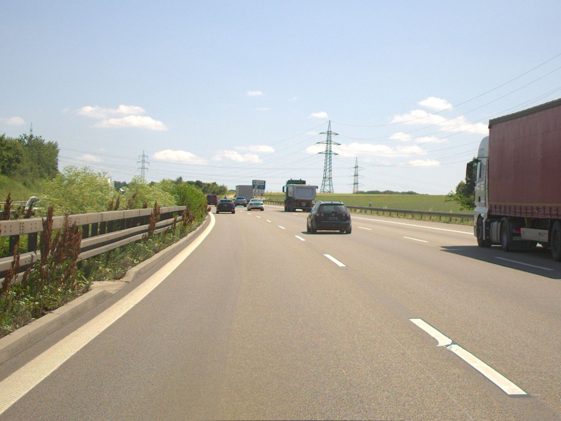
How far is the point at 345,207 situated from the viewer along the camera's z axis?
2052 inches

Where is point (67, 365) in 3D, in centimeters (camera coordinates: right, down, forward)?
(-196, 142, 1111)

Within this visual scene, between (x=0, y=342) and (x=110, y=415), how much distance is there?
10.5ft

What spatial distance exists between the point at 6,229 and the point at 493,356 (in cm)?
560

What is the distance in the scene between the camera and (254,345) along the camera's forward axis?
42.0 feet

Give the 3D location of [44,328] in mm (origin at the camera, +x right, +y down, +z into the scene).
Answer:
(-2534, 1262, 12923)

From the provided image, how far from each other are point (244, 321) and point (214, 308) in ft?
6.01

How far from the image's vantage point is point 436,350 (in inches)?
493

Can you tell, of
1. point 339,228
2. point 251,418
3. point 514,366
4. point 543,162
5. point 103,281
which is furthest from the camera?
point 339,228

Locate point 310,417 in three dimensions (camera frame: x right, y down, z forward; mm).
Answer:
(213, 1469, 8591)

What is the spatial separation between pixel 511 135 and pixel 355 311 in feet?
67.0

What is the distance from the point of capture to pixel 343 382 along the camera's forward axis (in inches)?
404

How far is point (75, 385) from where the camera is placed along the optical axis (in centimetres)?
993

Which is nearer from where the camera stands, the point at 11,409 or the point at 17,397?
the point at 11,409

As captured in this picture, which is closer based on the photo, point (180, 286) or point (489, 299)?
point (489, 299)

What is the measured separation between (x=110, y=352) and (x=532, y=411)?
4768mm

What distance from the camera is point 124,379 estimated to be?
10.2 meters

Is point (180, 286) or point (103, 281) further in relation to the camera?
point (180, 286)

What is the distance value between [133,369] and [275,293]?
9.13 meters

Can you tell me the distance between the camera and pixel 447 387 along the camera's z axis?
32.6 feet

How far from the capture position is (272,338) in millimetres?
13624

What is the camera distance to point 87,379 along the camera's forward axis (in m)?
10.3

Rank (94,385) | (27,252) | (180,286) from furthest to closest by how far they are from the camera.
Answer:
(180,286)
(27,252)
(94,385)
